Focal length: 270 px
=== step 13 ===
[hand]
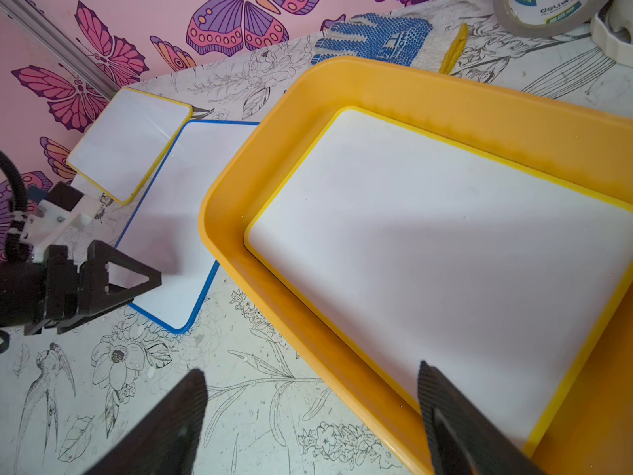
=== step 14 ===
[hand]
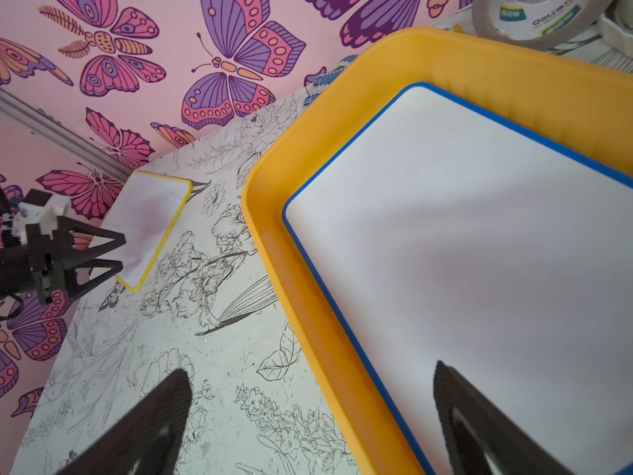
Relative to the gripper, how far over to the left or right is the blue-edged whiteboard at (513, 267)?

right: 14.3 cm

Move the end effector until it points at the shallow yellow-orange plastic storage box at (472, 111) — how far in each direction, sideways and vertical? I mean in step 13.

right: 14.3 cm, then up: 7.2 cm

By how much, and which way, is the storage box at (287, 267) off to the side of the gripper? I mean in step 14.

left: 2.4 cm

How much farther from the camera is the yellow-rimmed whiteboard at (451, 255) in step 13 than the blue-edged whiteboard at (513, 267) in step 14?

4.4 cm

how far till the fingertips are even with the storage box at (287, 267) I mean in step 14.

~15.0 cm

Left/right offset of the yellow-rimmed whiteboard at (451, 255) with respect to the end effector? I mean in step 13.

right: 12.2 cm

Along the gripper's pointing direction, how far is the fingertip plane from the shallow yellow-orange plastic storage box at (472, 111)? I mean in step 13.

~19.9 cm

